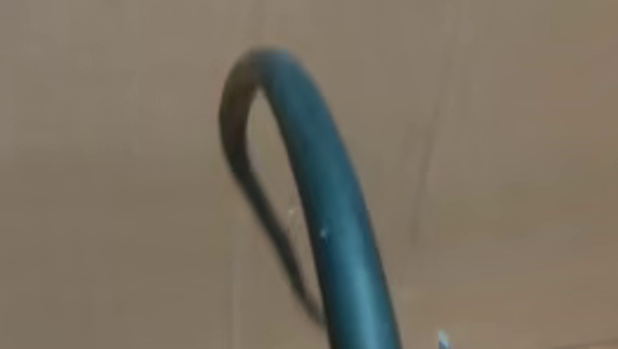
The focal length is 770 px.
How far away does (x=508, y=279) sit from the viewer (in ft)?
2.19

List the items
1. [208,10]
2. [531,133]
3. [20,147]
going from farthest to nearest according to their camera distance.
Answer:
[531,133]
[20,147]
[208,10]

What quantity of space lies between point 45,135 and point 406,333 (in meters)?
0.36

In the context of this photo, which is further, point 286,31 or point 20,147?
point 20,147

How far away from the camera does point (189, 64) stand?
48.9cm

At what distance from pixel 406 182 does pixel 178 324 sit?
0.732ft

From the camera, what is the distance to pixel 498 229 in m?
0.62

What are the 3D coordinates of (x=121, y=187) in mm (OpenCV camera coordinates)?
(-123, 8, 547)

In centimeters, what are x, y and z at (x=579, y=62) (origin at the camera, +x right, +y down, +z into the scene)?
(19.0, -7.9, 51.6)

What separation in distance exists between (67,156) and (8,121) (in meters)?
0.04

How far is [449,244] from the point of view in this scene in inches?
24.67

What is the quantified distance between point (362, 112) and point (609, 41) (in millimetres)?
180

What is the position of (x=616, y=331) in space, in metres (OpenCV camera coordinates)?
(0.315, 0.162, 0.751)

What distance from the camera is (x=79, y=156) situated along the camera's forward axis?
0.53 metres

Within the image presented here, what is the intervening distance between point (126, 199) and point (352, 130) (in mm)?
162

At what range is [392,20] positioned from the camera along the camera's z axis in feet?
1.58

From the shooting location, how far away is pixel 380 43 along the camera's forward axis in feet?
1.61

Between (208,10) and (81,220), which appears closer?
(208,10)

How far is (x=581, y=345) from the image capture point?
0.76 meters

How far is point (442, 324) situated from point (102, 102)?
36.8 centimetres

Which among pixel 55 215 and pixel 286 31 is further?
pixel 55 215

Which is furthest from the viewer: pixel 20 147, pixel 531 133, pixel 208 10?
pixel 531 133

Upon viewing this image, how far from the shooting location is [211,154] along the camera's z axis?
0.54m
